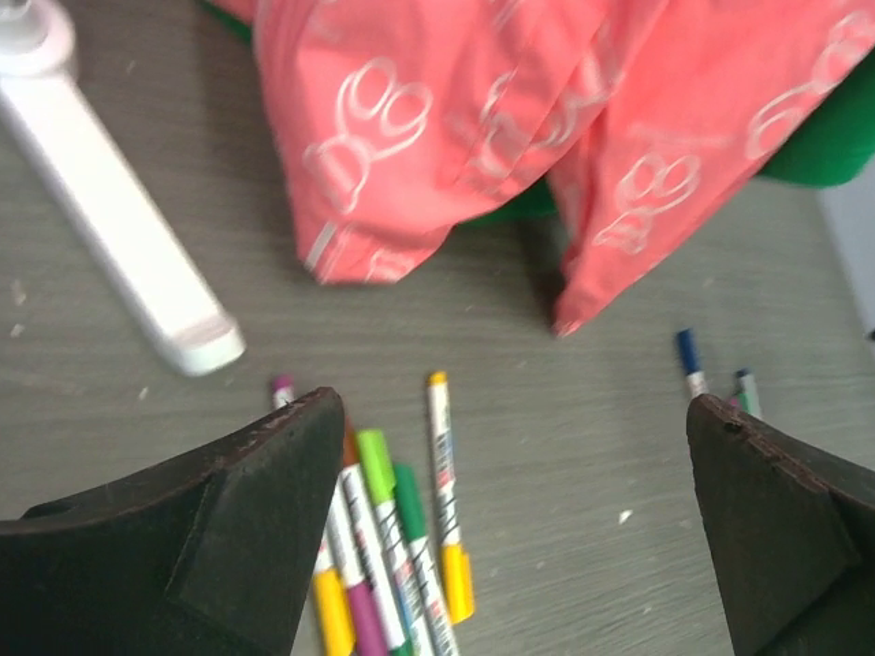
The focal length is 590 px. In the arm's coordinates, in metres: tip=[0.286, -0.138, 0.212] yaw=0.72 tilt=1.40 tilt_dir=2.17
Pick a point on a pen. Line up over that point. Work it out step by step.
Pen: pixel (457, 563)
Going straight down, the gripper lands at: (290, 518)
Error right in the picture: about 0.090 m
Error up in the picture: about -0.015 m
Picture right, in the arm's axes = (cos(yaw), sin(yaw)) = (cos(0.72), sin(0.72)) = (0.752, 0.659)
Picture up, in the arm's axes = (-sin(yaw), cos(yaw)) = (-0.659, 0.752)
Move = error right * picture right + error up * picture up = 0.090 * (0.752, 0.659) + (-0.015) * (-0.659, 0.752) = (0.078, 0.048) m
Target = tip + move = (0.286, -0.138) + (0.078, 0.048) = (0.364, -0.090) m
Distance to move = sqrt(0.078^2 + 0.048^2) = 0.092 m
Lined up before moving (within 0.02 m)? 0.092 >= 0.02, so no
